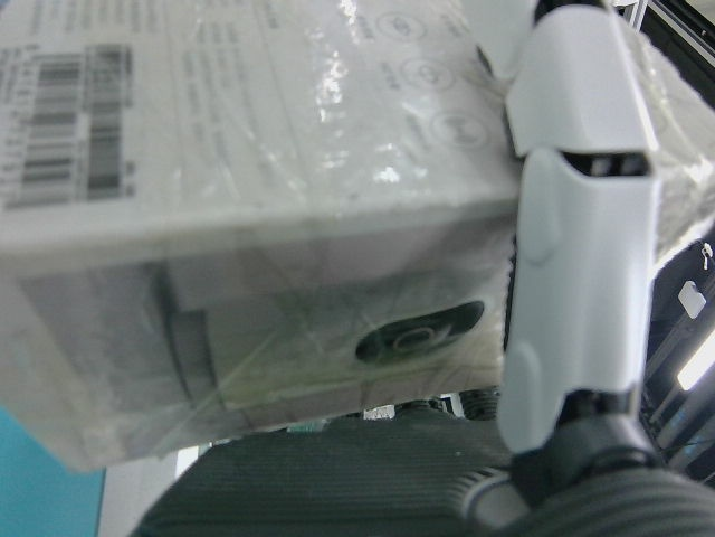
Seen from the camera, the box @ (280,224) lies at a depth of 4 inches.
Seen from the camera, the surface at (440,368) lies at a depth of 6 inches.
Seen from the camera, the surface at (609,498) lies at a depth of 3 inches.
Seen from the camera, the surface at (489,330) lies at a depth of 6 inches.
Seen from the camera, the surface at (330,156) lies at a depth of 4 inches.
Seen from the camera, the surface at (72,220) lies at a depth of 4 inches.
